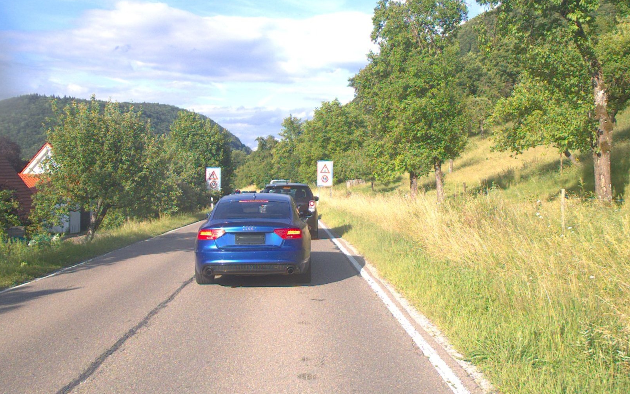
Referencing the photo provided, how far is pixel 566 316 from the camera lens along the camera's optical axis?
5.85 metres

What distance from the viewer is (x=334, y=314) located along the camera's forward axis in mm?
7604

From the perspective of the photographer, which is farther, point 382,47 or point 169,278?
point 382,47

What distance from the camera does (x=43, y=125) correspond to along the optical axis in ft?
99.6

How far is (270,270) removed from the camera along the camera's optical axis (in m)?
9.08

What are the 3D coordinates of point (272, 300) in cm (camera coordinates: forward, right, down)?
(865, -57, 134)

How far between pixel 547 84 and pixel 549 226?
4.39 meters

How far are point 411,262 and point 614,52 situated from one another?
20.6 metres

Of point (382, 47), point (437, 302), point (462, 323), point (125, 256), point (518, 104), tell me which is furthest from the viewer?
point (382, 47)

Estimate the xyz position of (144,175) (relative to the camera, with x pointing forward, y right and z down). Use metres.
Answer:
(29.79, -8.03, -0.96)

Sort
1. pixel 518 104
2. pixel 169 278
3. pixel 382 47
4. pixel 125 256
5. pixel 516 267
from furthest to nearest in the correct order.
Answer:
pixel 382 47, pixel 518 104, pixel 125 256, pixel 169 278, pixel 516 267

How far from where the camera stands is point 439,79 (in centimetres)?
2465

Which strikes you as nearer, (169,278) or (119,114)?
(169,278)

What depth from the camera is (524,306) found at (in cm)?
675

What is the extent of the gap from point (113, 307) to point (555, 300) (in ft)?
17.8

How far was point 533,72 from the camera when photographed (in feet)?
43.6

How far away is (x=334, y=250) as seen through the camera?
1527 centimetres

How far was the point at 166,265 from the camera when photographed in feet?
41.9

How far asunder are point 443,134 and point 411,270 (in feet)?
48.9

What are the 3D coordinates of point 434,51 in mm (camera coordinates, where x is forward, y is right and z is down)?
(25227, 4777, -5555)

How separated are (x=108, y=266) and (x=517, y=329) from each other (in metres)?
9.08

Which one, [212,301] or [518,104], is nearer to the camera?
[212,301]

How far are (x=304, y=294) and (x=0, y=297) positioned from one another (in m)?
4.59
